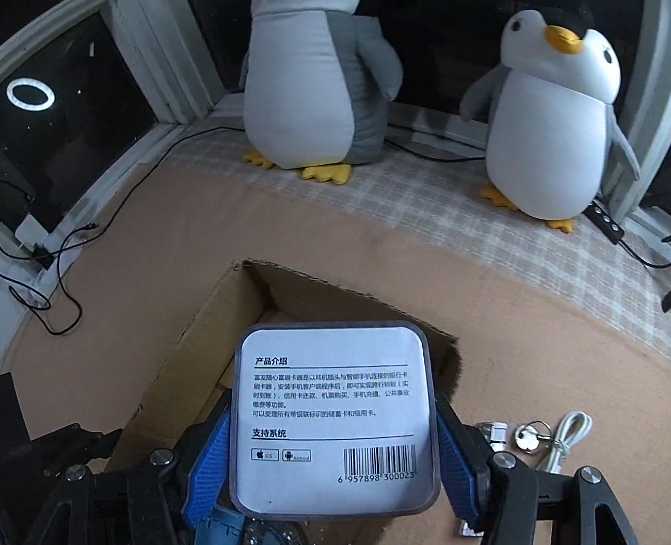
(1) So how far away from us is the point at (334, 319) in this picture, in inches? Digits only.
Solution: 8.9
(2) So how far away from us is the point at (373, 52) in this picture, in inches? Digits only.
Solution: 10.1
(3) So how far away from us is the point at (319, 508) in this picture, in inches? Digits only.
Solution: 2.9
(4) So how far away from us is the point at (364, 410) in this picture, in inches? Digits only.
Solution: 3.5
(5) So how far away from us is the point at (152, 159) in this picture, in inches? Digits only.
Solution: 19.4
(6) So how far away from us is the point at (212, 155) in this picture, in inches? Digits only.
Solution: 17.6
